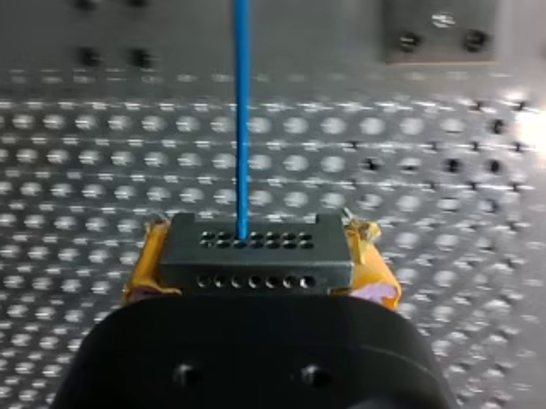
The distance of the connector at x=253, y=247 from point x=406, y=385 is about 5.2 cm.
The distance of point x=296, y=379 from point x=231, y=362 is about 1.0 cm.
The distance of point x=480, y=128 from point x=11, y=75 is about 26.3 cm.
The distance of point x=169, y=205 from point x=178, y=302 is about 21.9 cm.
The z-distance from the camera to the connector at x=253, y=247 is 11.6 cm.
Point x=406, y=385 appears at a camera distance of 7.2 cm.
